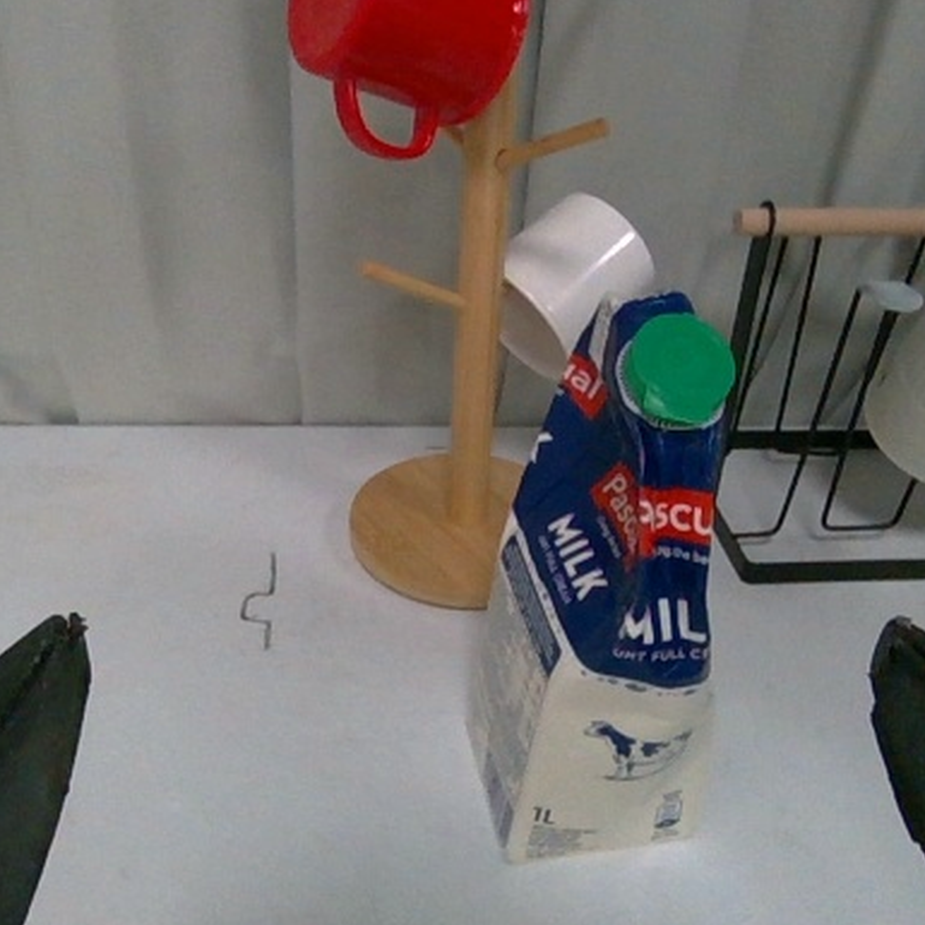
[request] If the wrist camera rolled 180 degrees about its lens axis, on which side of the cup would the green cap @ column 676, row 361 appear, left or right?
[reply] left
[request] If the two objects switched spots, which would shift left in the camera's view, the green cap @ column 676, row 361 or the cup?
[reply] the green cap
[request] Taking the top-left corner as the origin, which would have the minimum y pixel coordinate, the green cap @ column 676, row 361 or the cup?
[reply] the cup
